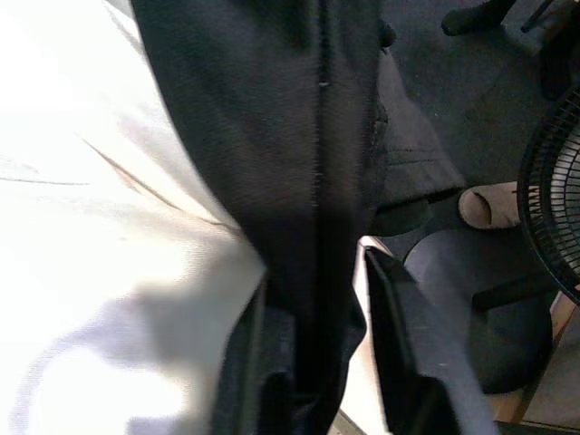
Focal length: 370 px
The z-distance from the camera to pixel (294,222) is eight centimetres.
Seen from the camera, the black garment at (300,181) lies at a depth of eight centimetres.
The camera sees pixel (536,72) at a depth of ninety-three centimetres.
The estimated depth of pixel (296,24) from the camera is eight centimetres.
